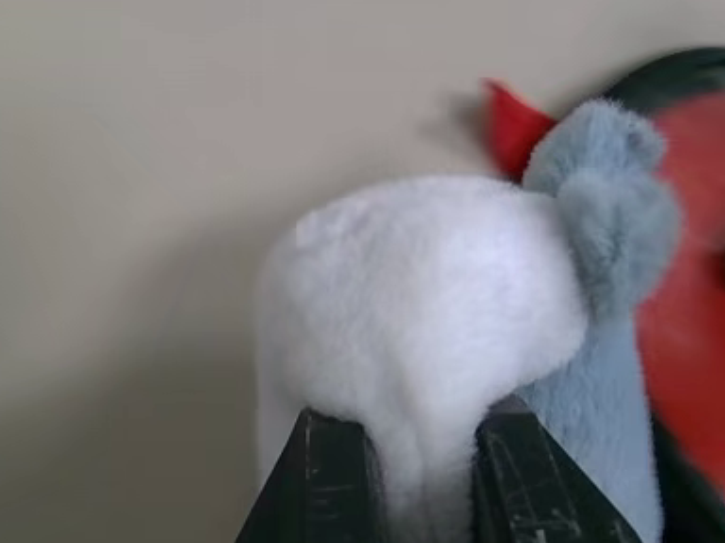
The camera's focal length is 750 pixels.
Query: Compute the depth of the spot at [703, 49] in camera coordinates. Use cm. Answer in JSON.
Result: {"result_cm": 20.0}
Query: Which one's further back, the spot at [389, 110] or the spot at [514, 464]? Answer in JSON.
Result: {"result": "spot at [389, 110]"}
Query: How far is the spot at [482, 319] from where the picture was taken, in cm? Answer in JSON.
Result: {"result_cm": 8.9}
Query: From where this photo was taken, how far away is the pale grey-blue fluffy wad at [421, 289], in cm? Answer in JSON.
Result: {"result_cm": 8.9}
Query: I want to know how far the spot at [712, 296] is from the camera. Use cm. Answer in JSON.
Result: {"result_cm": 15.9}
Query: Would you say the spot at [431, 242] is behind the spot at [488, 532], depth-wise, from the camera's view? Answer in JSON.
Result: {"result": true}
